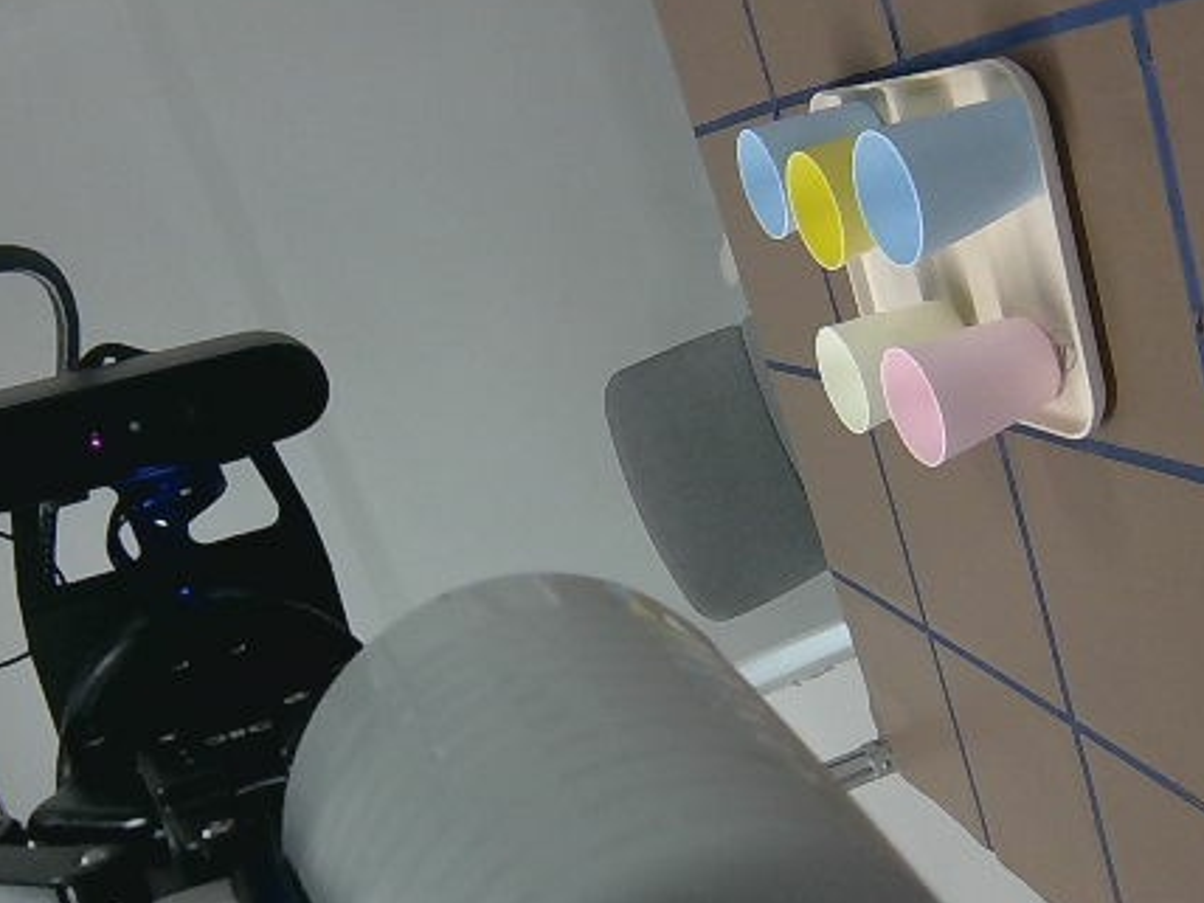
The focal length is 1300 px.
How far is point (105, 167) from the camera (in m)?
2.105
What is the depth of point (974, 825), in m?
1.262
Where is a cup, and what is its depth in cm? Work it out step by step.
Position in the image: (955, 389)
Opposite edges: (891, 417), (1050, 338)
Apparent size = √((1050 − 891)² + (417 − 338)²) = 178 px
Real size ≈ 10.0 cm
Distance = focal length × real size ÷ apparent size = 1300 × 10.0 ÷ 178 = 73.0 cm
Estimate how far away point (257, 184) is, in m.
2.132
